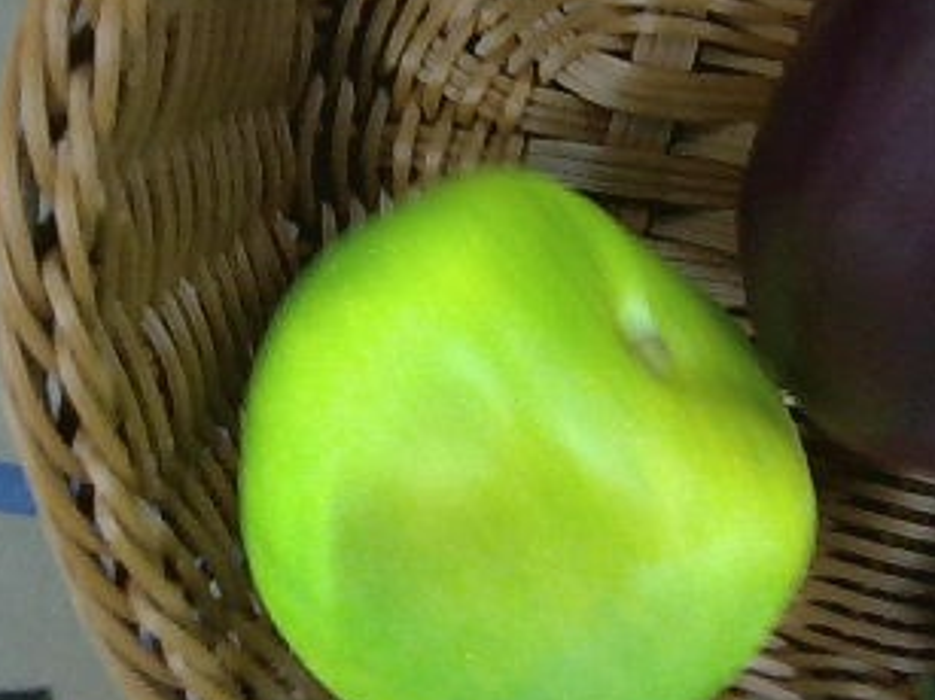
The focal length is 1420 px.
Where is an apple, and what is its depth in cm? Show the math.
Position in the image: (528, 494)
Opposite edges: (286, 298), (735, 677)
Size in the image = sqrt((735 - 286)^2 + (677 - 298)^2) = 588 px
Actual size ≈ 8.4 cm
Distance = focal length * actual size / size in the image = 1420 * 8.4 / 588 = 20.3 cm
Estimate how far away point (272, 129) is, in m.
0.241
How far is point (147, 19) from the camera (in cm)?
19.0
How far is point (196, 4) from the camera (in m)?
0.204
